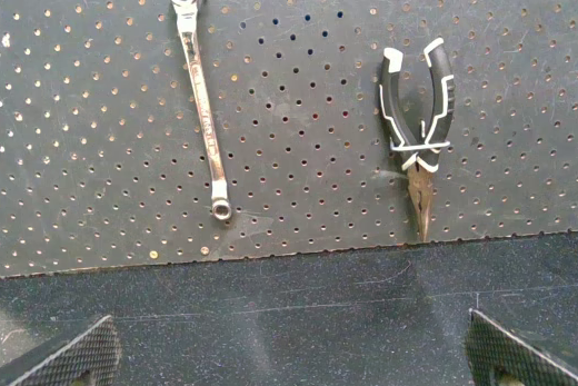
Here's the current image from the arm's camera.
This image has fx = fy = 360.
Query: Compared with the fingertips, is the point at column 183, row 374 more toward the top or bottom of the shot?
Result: The point at column 183, row 374 is closer to the bottom edge than the fingertips.
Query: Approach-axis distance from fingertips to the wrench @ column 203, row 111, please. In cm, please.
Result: Estimated 23 centimeters.
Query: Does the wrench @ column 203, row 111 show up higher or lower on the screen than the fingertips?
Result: The wrench @ column 203, row 111 is higher in the image.
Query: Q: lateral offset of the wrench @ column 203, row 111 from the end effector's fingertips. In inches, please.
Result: 3 inches to the left, roughly.
